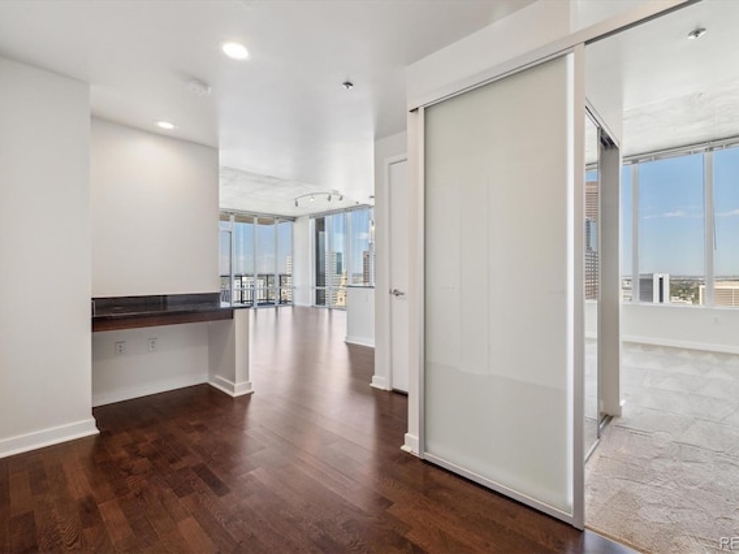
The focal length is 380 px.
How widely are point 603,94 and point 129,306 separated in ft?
15.1

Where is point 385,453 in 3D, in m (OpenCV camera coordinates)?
(0.12, 1.21, 2.58)

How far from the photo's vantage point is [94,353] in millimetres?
3621

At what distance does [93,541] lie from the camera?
1793mm

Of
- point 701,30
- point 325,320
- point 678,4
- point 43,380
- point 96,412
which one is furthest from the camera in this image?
point 325,320

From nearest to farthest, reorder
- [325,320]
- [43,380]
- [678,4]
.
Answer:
1. [678,4]
2. [43,380]
3. [325,320]

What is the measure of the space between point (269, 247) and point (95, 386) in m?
8.78

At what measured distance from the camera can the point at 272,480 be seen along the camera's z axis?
2257mm

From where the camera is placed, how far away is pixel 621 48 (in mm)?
2455

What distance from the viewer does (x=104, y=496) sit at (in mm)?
2156

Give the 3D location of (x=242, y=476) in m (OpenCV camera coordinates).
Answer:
(-0.76, 1.20, 2.31)

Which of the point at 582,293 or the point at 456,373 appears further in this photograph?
the point at 456,373

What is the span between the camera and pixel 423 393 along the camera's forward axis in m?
2.52

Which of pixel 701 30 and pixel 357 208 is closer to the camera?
pixel 701 30

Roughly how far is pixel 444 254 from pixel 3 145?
121 inches

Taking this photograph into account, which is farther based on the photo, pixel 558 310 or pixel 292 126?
pixel 292 126

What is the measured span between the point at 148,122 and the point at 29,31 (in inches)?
53.1

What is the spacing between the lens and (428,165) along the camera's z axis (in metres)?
2.50

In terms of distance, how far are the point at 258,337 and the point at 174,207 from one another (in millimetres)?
3500

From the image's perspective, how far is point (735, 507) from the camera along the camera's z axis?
1.87 metres

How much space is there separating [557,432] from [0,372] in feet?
11.7

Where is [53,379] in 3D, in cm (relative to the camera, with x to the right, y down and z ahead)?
(-231, 75, 289)

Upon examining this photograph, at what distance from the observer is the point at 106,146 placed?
12.2ft
